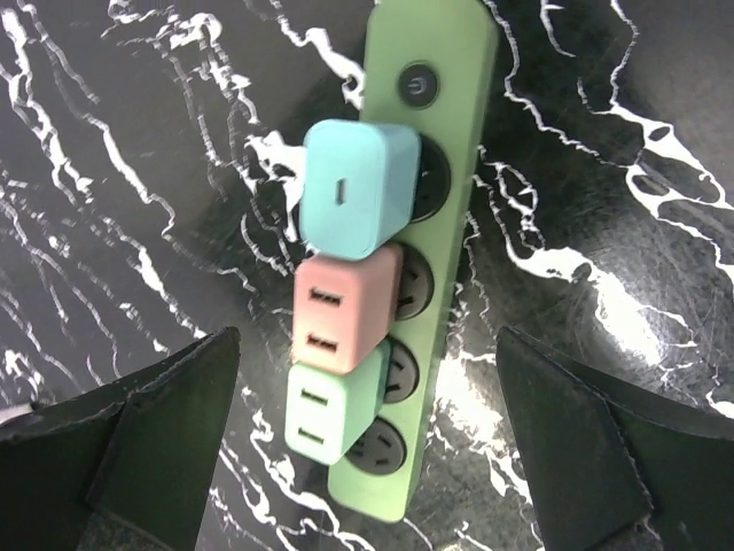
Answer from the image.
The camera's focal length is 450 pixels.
1. Planning a pinch grasp on the power button near (x=418, y=85): how wide is it in millimetres?
15
2. Do you think the blue plug near (x=358, y=189) or the power button near (x=418, y=85) is closer to the camera?
blue plug
3. Compute the norm of the vector from the power button near (x=418, y=85) to the mint plug near (x=333, y=413). Give it in millimetres.
128
4. Give me the range from the camera to the pink plug near (x=344, y=316). Give it in millimetres.
154
